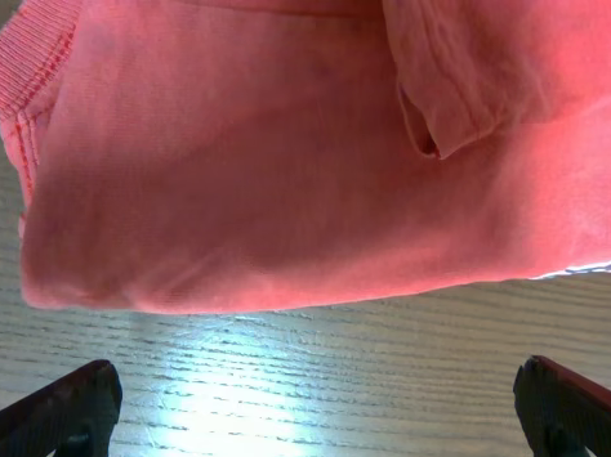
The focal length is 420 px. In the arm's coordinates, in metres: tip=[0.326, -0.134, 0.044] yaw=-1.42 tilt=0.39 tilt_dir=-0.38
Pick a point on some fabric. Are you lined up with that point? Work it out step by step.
Fabric: at (219, 124)
Spot straight below the gripper: (283, 308)
Gap right in the picture ≈ -0.022 m
Gap up in the picture ≈ 0.063 m
Picture right, in the arm's axes = (cos(yaw), sin(yaw)) = (cos(-1.42), sin(-1.42)) = (0.150, -0.989)
Picture up, in the arm's axes = (-sin(yaw), cos(yaw)) = (0.989, 0.150)
Move = gap right · picture right + gap up · picture up = -0.022 · (0.150, -0.989) + 0.063 · (0.989, 0.150) = (0.059, 0.031) m
Target = tip + move = (0.326, -0.134) + (0.059, 0.031) = (0.385, -0.103) m
Length of the move = √(0.059² + 0.031²) = 0.067 m
Lined up (within 0.02 m)? 0.067 ≥ 0.02, so no
